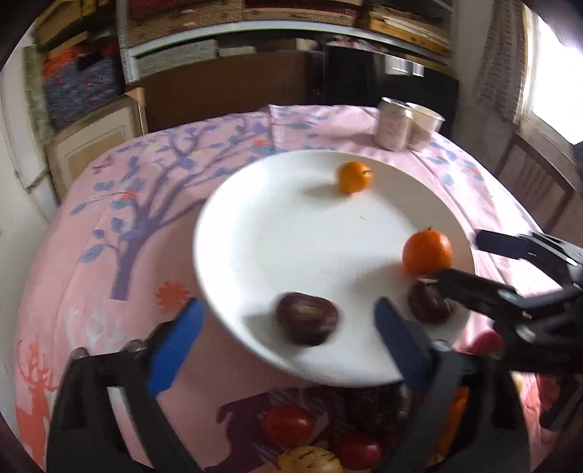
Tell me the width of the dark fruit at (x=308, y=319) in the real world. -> Something like 3.9 cm.
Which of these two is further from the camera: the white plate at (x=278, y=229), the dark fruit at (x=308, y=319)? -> The white plate is deeper.
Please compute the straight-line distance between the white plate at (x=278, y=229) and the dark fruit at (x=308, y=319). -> ~10.6 cm
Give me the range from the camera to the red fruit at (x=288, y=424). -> It's roughly 9.5 cm from the lens.
